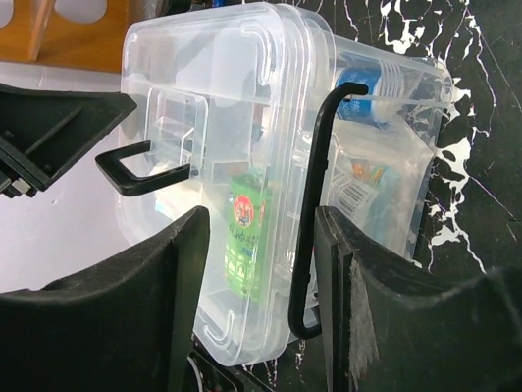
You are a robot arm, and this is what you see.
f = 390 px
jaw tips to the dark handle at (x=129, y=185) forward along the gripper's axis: 3.5 centimeters
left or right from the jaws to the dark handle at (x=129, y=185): Left
